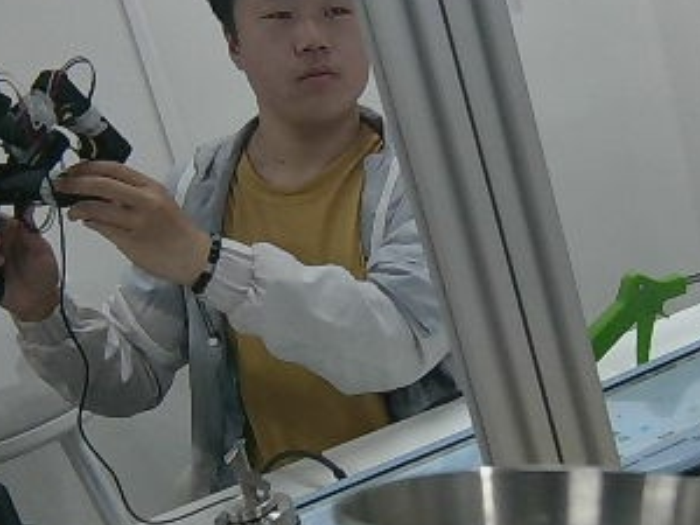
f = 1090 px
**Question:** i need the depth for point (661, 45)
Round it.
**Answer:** ~106 inches.

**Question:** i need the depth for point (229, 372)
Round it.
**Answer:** ~57 inches.

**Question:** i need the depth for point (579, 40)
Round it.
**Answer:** ~104 inches.

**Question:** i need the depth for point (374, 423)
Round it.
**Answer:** ~52 inches.

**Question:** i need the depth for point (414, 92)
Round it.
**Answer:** ~19 inches.

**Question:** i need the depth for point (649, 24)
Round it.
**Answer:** ~106 inches.

